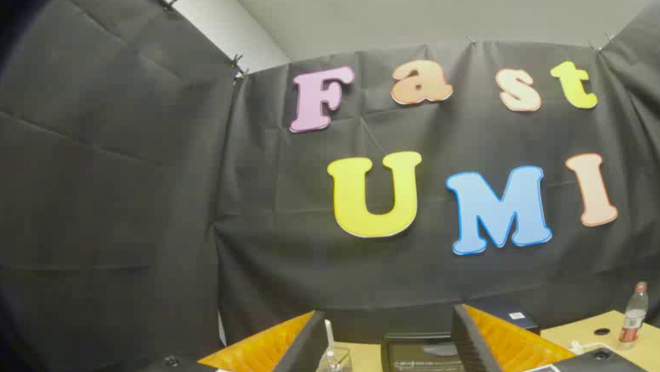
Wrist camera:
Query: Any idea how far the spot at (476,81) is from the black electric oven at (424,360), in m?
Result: 1.142 metres
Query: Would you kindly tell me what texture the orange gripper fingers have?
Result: Ridged, with lines across them
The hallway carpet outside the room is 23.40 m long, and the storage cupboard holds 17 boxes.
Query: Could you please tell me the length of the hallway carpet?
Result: 23.40 m
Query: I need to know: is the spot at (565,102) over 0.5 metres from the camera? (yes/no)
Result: yes
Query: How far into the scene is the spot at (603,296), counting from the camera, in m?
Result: 0.522 metres
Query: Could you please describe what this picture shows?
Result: A gripper with two orange fingers faces a table with a bottle and other items, in front of a black cloth backdrop with colourful letters spelling "Fast UMI".
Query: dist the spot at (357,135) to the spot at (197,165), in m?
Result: 0.673 metres
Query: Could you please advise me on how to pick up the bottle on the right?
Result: Grip it gently around the middle and keep it upright while lifting.
